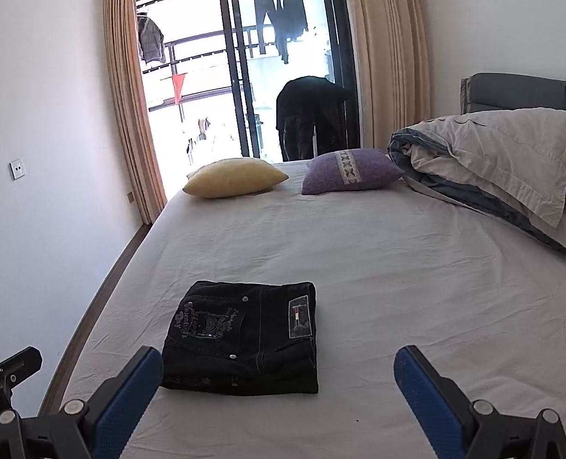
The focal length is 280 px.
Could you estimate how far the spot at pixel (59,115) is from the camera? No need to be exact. Its depth is about 53in.
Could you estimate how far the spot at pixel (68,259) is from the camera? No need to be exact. Its depth is about 56in.
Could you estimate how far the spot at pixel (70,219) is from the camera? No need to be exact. Its depth is about 58in.
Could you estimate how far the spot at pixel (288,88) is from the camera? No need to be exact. Its depth is about 90in.
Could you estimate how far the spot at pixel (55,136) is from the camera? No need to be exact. Its depth is about 52in.
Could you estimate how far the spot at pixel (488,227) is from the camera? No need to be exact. Its depth is about 32in.
